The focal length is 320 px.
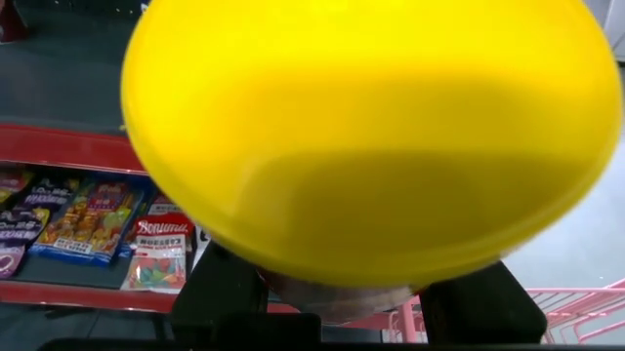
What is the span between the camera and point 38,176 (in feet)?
2.561

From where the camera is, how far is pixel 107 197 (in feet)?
2.400

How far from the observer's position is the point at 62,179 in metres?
0.774

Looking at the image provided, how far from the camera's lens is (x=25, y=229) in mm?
678

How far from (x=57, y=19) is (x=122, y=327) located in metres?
0.807

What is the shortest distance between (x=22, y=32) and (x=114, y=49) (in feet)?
0.404

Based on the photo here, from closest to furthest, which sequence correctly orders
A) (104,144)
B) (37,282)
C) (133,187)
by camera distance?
(104,144) < (37,282) < (133,187)

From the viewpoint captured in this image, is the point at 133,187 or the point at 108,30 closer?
the point at 108,30

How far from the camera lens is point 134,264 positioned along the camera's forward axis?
2.140ft

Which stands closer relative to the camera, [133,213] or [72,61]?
[72,61]

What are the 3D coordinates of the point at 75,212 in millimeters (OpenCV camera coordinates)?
(-511, 76, 697)

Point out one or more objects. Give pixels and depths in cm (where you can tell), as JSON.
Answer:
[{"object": "shelf", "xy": [59, 88], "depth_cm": 39.8}, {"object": "yellow-lidded can", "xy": [371, 136]}]

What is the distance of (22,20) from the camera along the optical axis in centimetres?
46.0

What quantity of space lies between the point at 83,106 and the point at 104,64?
106 mm

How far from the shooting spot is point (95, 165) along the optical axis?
351 millimetres

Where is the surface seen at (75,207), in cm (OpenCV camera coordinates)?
(-51.6, 6.6, 70.5)

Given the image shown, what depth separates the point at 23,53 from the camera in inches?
17.66

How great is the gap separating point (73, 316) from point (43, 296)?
1.251ft
